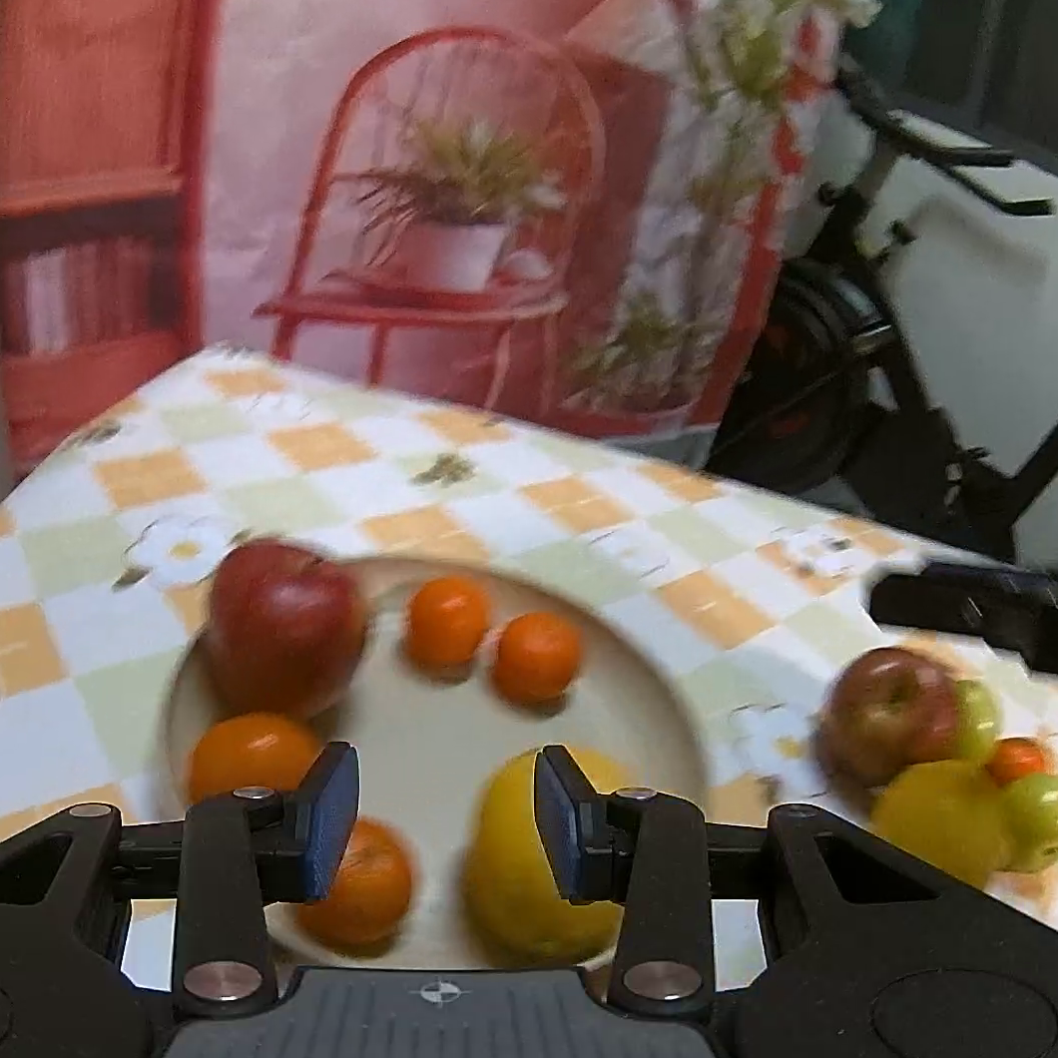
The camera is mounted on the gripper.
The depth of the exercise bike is 1336 mm.
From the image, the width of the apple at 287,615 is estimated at 55 mm.
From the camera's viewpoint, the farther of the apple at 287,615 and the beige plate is the beige plate.
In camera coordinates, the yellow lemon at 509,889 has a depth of 194 mm.
